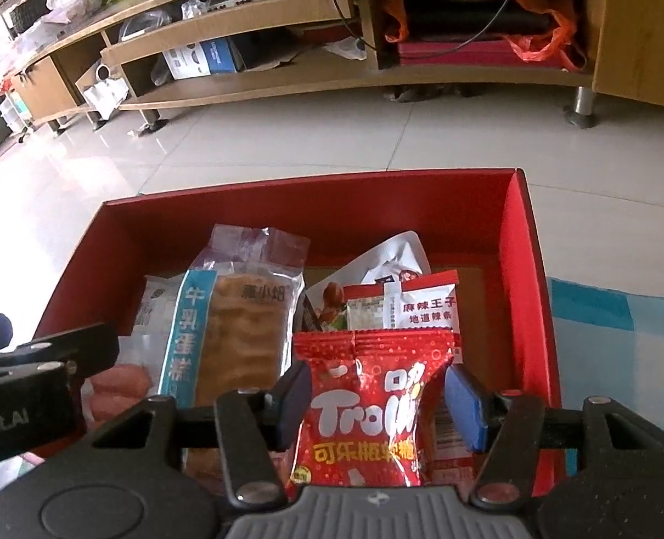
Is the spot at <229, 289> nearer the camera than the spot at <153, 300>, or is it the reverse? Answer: The closer one is the spot at <229, 289>.
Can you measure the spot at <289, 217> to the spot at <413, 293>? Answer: Around 8.9 centimeters.
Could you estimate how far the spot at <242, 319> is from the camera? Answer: Close to 20.7 centimeters.
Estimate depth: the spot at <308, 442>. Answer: Maybe 16.4 centimeters.
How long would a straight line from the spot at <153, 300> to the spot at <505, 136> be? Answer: It's about 68.8 centimeters.
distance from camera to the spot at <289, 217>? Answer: I'd say 24.6 centimeters.
